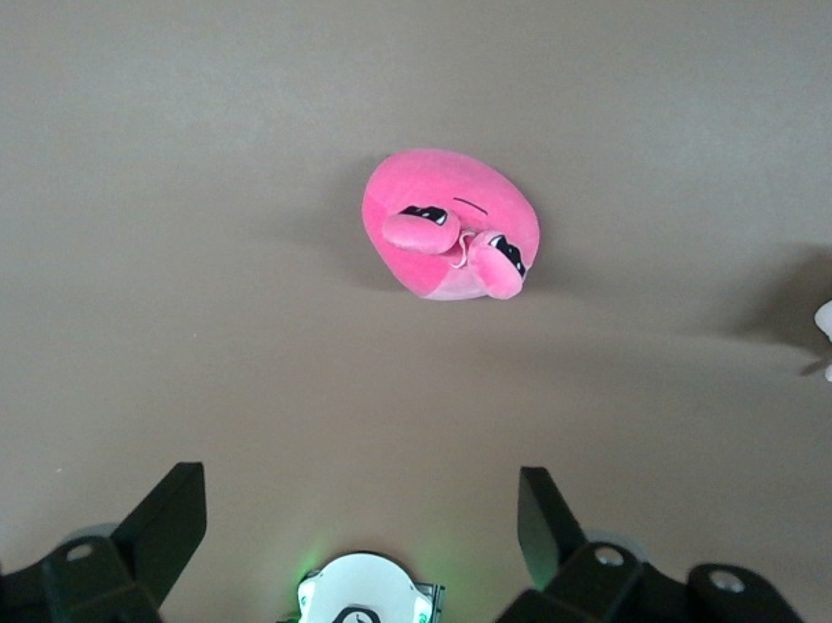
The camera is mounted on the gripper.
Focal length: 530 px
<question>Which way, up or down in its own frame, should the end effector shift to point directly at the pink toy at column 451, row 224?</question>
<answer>Up</answer>
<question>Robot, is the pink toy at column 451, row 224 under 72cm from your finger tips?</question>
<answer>Yes</answer>
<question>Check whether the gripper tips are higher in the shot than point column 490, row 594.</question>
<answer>Yes</answer>
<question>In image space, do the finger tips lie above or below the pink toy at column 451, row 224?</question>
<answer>Below</answer>
